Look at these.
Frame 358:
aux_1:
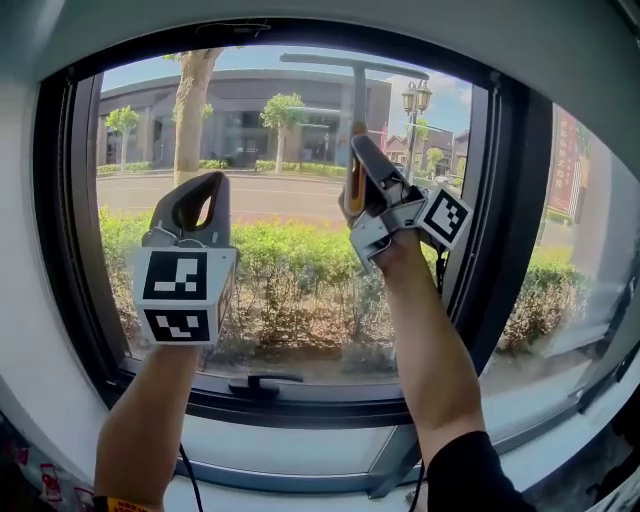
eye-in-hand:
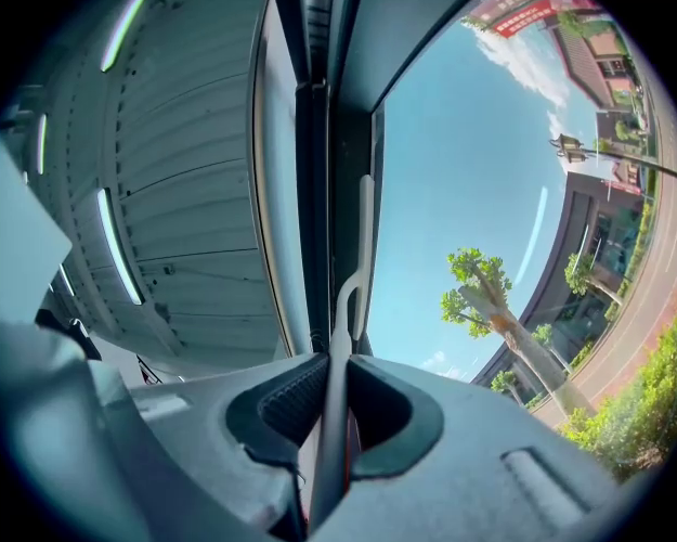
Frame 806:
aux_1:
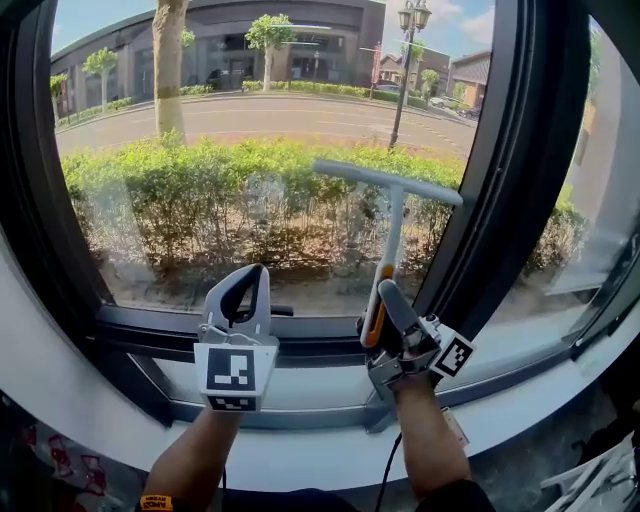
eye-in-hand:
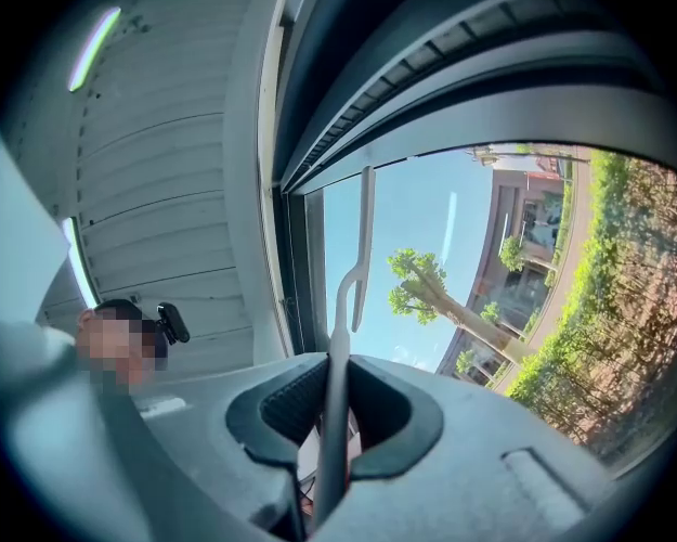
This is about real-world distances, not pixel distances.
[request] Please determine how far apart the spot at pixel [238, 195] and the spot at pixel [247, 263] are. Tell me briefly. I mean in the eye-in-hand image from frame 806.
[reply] approx 0.53m
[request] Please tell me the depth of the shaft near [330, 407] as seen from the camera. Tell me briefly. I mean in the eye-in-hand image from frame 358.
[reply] Depth: 0.08m.
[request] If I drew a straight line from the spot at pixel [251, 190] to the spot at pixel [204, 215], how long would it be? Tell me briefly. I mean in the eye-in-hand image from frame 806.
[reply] About 0.55m, straight-line.
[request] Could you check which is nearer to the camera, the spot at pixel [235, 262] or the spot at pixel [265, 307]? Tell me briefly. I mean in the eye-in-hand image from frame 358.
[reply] The nearer one is the spot at pixel [235, 262].
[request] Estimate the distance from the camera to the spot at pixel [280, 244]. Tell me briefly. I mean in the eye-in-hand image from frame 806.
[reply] Its depth is about 0.51m.
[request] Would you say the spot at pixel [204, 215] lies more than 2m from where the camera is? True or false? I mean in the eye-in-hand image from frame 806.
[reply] false
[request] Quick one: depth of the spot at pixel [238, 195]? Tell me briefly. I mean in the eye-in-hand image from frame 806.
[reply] Depth: 1.03m.
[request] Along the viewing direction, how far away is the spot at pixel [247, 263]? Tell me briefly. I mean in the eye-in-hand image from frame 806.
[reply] Somewhere near 1.22m.
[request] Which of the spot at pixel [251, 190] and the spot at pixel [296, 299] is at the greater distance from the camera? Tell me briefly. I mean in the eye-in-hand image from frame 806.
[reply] The spot at pixel [251, 190] is further away.
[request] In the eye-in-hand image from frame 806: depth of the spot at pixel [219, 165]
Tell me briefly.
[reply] I'd estimate 1.04m.
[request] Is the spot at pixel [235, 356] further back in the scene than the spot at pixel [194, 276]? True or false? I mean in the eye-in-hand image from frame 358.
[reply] true
